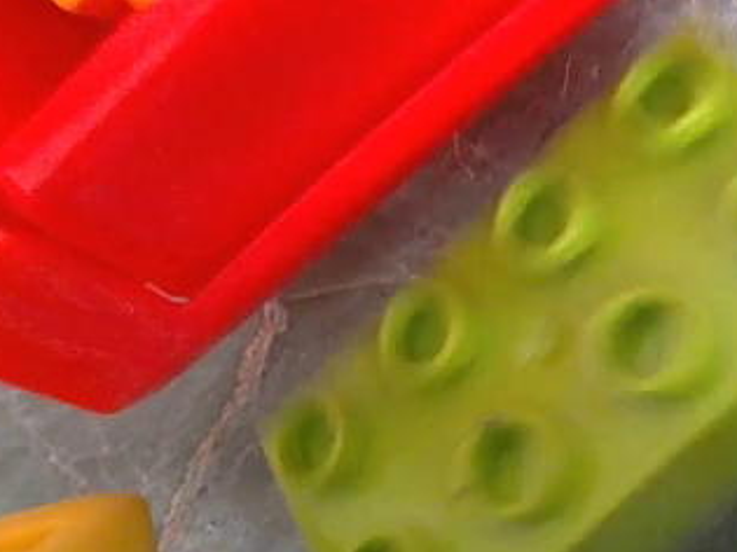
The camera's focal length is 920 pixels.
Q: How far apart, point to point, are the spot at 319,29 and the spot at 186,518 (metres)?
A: ~0.077m.
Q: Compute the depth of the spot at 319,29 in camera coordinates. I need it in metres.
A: ~0.068m.
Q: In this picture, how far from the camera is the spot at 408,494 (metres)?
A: ~0.092m.
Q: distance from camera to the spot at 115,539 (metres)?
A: ~0.095m.
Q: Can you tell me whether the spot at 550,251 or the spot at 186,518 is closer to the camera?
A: The spot at 550,251.
